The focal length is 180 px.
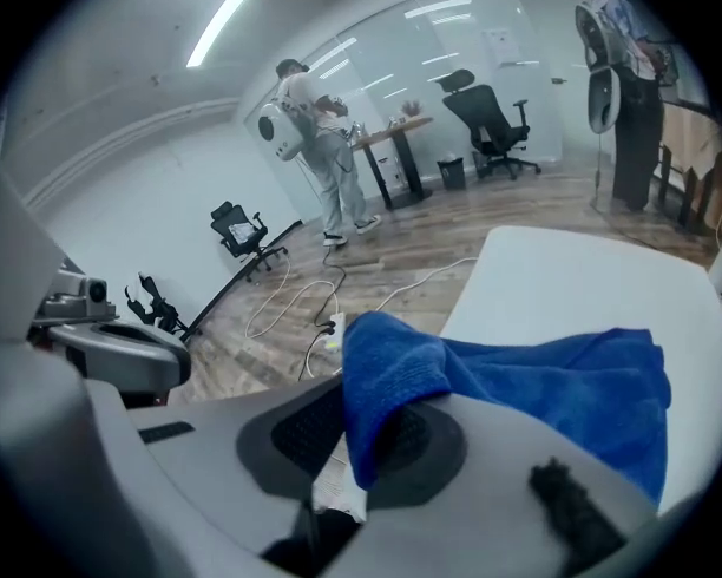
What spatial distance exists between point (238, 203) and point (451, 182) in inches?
126.03

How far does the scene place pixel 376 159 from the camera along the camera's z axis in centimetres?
206.8

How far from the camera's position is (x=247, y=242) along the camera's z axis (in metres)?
2.052

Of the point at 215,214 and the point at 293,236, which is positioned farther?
the point at 293,236

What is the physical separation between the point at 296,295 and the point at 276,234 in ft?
8.043

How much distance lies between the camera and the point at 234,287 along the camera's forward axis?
2.337 metres

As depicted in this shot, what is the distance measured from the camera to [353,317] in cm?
87.6

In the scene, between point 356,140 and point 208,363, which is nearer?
point 208,363

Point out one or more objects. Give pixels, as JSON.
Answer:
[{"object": "cloth", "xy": [545, 373]}, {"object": "seat", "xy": [581, 277]}]

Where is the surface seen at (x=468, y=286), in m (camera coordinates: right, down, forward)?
(0.131, -0.003, 0.197)

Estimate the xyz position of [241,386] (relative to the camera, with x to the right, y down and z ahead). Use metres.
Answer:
(-0.679, 0.556, 0.822)

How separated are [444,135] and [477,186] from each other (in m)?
0.960

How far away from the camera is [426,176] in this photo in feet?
7.151

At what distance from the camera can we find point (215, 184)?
7.046 feet

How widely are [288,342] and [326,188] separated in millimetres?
1258

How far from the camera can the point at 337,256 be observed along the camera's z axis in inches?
58.40

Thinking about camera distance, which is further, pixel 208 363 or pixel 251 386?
pixel 208 363

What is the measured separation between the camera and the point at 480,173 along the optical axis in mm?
1600
